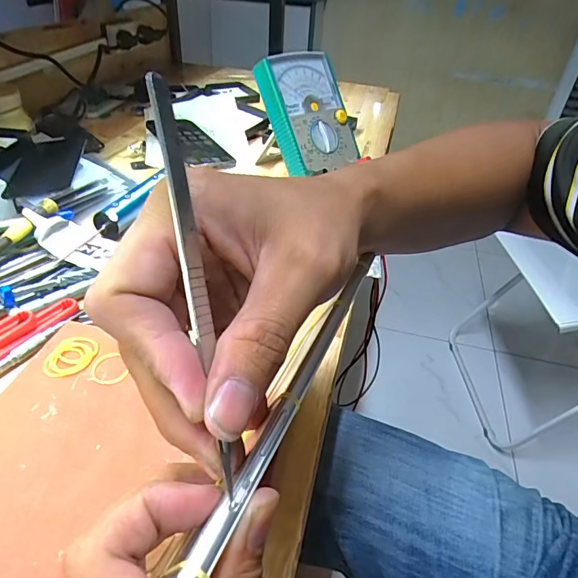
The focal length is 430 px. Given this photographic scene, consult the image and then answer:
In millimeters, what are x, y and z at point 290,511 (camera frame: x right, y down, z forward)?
(1, 132, 256)

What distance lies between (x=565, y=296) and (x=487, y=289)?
0.52 meters

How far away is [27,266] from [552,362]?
1518mm

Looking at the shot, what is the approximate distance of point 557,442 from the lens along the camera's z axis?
1164 mm

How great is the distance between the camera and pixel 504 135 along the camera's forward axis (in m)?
0.31

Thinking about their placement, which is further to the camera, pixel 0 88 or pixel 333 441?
pixel 0 88

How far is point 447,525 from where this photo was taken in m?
0.38

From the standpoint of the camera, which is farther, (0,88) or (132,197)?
(0,88)

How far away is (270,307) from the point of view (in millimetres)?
140

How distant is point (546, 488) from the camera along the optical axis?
1075mm

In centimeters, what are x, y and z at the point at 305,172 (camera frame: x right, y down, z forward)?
(2.0, -14.3, 52.9)

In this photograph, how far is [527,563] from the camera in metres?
0.37

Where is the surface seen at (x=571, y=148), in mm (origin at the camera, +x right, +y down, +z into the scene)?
(188, -93, 287)

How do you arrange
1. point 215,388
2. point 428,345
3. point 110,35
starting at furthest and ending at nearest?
point 428,345
point 110,35
point 215,388

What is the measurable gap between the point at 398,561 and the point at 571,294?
26.41 inches

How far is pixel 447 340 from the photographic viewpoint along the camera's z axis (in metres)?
1.43

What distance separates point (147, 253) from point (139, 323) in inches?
0.85

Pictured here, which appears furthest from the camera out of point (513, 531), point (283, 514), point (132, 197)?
point (132, 197)

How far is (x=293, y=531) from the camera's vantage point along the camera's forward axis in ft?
0.81

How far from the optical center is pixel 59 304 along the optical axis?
0.37 meters

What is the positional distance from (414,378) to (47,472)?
1171mm

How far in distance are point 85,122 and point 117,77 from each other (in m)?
0.27

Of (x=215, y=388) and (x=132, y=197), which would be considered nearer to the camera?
(x=215, y=388)
